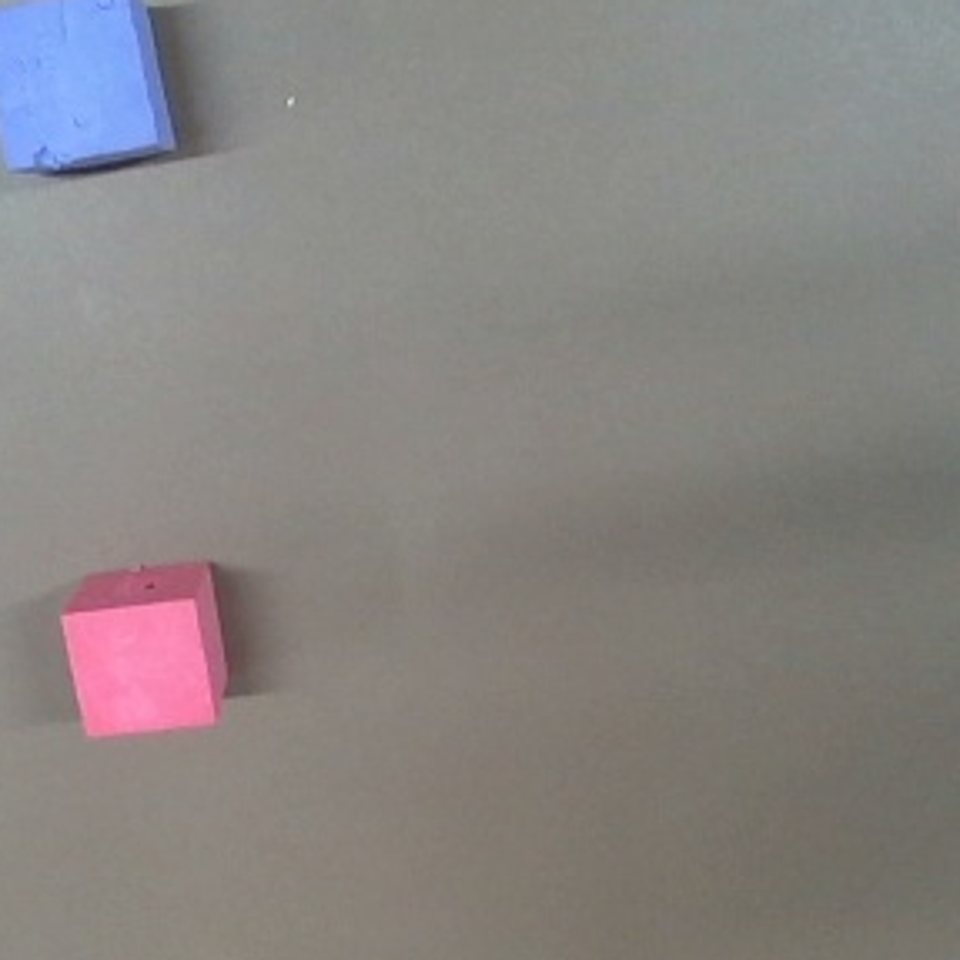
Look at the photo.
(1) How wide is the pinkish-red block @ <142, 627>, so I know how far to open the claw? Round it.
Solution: 0.07m.
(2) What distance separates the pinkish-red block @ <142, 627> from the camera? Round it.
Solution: 0.56m.
